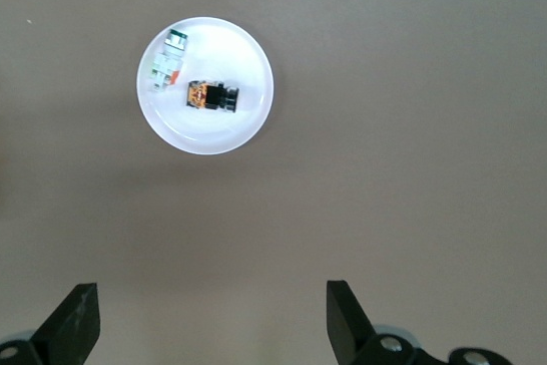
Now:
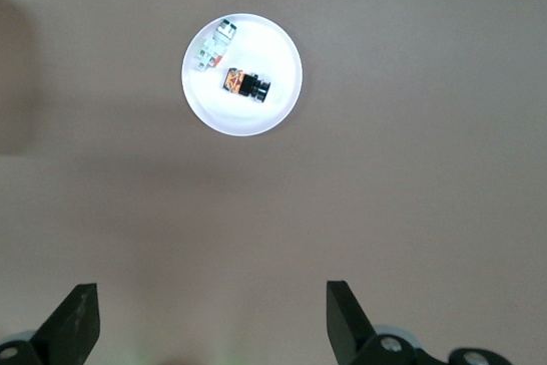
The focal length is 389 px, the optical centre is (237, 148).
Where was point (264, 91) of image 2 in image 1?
[233, 100]
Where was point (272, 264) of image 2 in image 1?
[285, 280]
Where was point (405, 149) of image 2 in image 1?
[404, 130]
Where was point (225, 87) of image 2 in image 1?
[190, 104]
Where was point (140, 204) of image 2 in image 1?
[129, 245]
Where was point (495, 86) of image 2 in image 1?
[492, 38]
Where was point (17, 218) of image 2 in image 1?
[4, 285]
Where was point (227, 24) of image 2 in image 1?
[175, 34]
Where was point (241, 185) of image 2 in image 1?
[232, 204]
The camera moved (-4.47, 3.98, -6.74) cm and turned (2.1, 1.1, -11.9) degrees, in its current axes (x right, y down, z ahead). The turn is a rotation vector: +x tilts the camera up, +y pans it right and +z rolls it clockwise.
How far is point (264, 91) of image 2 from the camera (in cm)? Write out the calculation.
Match in image 1: (233, 100)
Lens distortion: small
With the camera's turn undone = (233, 100) rotated by (-2.1, -1.1, 11.9) degrees = (234, 114)
Disparity in x = 234 - 264 = -30 px
Pixels from centre = 234 - 237 = -3 px
Depth = (focal length * move right - pixels from centre * move ahead) / disparity = (389 * (-4.47) - (-3) * (-6.74)) / (-30) = (-1738.83 - 20.22) / (-30) = -1759.05 / (-30) = 58.6 cm
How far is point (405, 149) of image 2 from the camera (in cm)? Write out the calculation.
Match in image 1: (404, 130)
Lens distortion: small
With the camera's turn undone = (404, 130) rotated by (-2.1, -1.1, 11.9) degrees = (394, 178)
Disparity in y = 178 - 149 = 29 px
Pixels from centre = 178 - 148 = 30 px
Depth = (focal length * move down - pixels from centre * move ahead) / disparity = (389 * 3.98 - 30 * (-6.74)) / 29 = (1548.22 - (-202.2)) / 29 = 1750.42 / 29 = 60.4 cm
